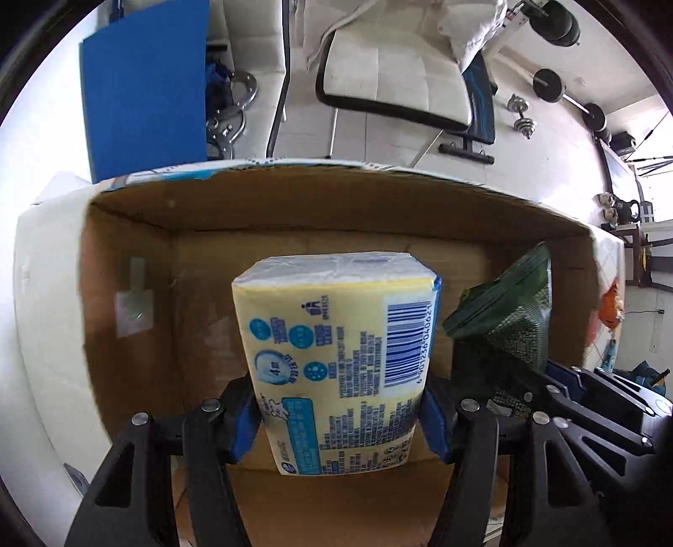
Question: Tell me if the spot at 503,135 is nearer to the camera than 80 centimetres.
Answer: No.

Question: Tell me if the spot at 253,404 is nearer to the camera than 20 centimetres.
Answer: Yes.

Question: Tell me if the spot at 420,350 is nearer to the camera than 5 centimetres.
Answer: No.

